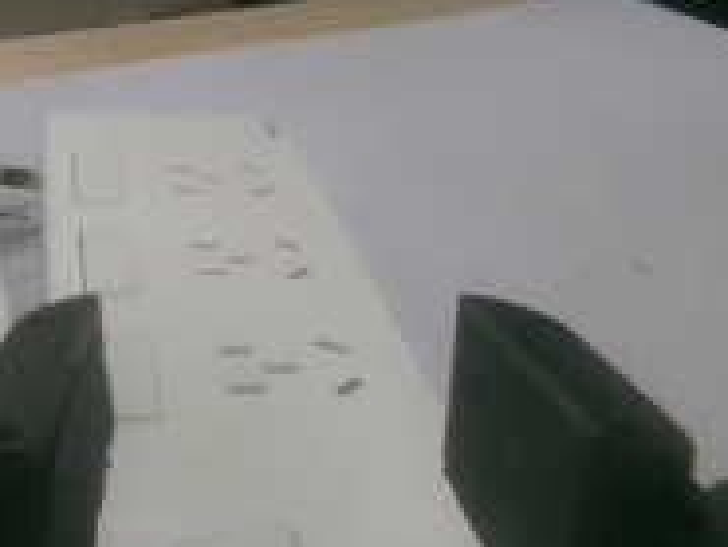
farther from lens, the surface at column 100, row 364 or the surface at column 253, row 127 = the surface at column 253, row 127
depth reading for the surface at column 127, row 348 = 18.6cm
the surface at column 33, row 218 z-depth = 26.3cm
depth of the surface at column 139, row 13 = 168.6cm
